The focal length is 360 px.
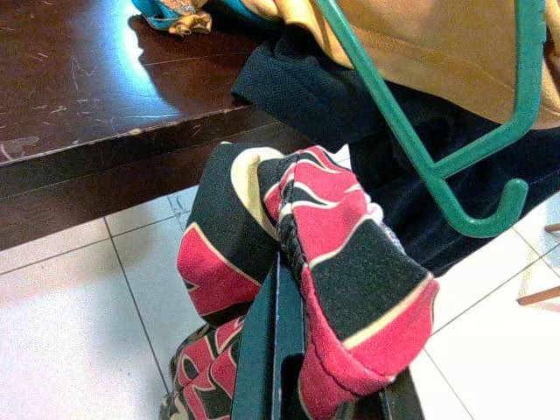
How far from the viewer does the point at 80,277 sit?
76.6 centimetres

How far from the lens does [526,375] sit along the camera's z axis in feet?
3.028

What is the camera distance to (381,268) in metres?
0.065

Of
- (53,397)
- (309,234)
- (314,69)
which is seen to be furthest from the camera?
(53,397)

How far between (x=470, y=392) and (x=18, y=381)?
0.960m

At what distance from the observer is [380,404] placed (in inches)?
2.48

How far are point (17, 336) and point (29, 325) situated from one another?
25mm

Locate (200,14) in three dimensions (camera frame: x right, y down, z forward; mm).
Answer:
(-47, -111, 203)

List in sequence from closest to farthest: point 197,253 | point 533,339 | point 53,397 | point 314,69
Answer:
point 197,253, point 314,69, point 53,397, point 533,339

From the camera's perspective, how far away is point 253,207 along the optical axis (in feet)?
0.371

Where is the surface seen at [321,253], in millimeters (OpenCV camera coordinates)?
(8, 9, 72)

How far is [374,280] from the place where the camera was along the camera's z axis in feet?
0.208

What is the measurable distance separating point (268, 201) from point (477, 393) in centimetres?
99.3

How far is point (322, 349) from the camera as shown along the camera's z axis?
0.190 ft

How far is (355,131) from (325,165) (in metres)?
0.118

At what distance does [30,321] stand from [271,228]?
791 mm

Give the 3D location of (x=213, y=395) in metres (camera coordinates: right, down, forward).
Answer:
(-0.022, 0.061, 0.115)

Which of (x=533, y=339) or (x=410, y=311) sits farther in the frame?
(x=533, y=339)

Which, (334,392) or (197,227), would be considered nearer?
(334,392)

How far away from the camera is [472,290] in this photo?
3.358 ft

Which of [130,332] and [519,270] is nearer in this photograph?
[130,332]

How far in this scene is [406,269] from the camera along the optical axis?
0.063 m

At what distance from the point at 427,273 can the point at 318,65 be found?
15.3cm
